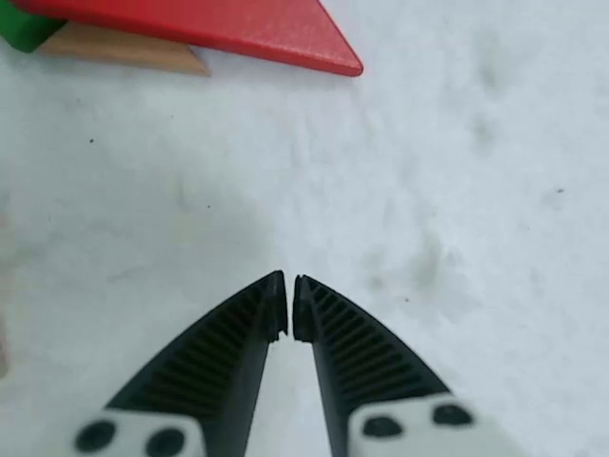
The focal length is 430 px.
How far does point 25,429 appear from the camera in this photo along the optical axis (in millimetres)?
150

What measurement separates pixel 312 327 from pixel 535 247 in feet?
0.28

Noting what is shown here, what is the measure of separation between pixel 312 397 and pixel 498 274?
0.254 ft

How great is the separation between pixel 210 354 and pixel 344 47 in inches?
3.68

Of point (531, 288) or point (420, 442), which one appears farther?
point (531, 288)

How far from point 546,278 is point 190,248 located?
0.12m

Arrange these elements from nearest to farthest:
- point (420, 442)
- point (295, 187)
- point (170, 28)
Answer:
1. point (420, 442)
2. point (170, 28)
3. point (295, 187)

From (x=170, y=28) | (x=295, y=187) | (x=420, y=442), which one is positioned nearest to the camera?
(x=420, y=442)

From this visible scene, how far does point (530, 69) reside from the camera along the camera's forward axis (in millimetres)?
138

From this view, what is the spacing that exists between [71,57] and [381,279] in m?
0.12

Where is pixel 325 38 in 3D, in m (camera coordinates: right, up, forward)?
(0.003, 0.056, 0.126)

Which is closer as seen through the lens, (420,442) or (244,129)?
(420,442)

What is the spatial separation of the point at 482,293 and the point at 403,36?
8.9 centimetres

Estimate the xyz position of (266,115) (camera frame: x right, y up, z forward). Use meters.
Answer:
(-0.015, 0.036, 0.137)

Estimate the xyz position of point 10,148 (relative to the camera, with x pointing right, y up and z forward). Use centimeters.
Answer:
(-9.6, 2.5, 13.5)

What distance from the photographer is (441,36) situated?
5.32 inches

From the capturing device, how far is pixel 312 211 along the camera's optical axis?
5.59 inches

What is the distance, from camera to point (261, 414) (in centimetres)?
15.3

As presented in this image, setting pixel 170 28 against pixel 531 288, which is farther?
pixel 531 288

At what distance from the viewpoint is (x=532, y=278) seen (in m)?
0.15

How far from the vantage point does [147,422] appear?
2.95 inches

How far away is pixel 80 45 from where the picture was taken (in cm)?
12.4

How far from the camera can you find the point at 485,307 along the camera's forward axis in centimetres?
14.9
